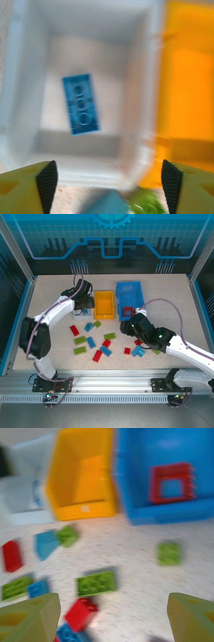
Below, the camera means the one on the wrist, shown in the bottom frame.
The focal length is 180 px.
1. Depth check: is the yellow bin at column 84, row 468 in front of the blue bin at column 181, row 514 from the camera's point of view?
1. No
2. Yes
1
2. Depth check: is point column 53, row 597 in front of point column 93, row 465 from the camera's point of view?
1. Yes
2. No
1
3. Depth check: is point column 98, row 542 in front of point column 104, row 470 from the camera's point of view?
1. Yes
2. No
2
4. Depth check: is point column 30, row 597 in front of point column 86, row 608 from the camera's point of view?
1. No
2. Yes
1
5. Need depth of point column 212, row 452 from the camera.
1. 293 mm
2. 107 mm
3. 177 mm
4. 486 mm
1
